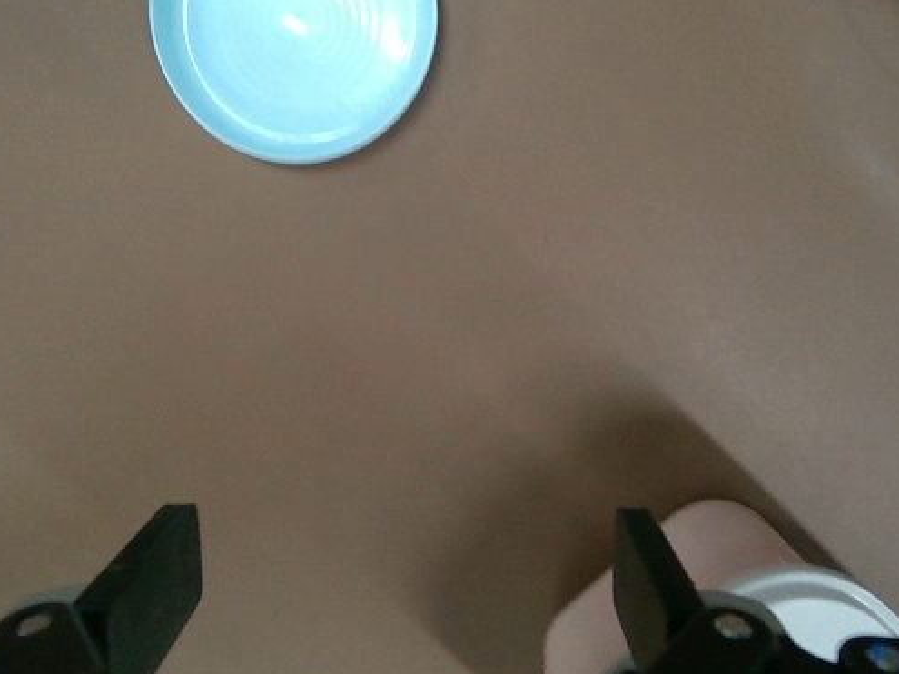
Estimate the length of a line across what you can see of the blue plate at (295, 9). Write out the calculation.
True size ≈ 18.6 cm
Edge pixels: (149, 10), (438, 10)
Size in the image = 438 - 149 = 289 px
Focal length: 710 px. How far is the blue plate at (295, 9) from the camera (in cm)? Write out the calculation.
Depth = focal length · true size / size in the image = 710 · 18.6 / 289 = 45.7 cm
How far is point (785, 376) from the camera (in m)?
0.49
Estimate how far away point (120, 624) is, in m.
0.12
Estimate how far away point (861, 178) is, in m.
0.47
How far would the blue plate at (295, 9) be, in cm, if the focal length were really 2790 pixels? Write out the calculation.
Depth = focal length · true size / size in the image = 2790 · 18.6 / 289 = 179.6 cm
